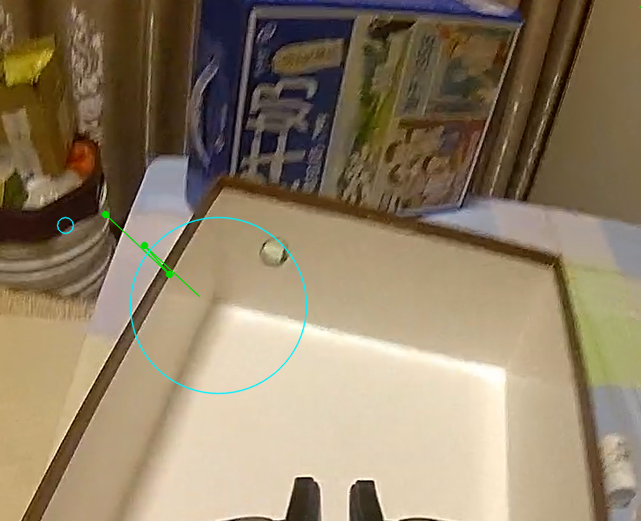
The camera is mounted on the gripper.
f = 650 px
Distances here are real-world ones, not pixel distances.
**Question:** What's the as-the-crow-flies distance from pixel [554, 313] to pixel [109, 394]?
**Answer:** 28.0 centimeters

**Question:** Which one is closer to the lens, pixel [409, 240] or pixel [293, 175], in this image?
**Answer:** Pixel [409, 240]

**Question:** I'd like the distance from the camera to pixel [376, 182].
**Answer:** 59.8 centimeters

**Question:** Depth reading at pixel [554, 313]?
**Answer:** 40.6 centimeters

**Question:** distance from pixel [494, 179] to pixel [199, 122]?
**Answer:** 116.3 centimeters

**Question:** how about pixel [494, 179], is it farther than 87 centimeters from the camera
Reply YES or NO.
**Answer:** YES

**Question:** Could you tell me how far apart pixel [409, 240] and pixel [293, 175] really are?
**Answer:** 14.9 centimeters

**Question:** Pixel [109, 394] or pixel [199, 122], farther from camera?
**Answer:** Pixel [199, 122]

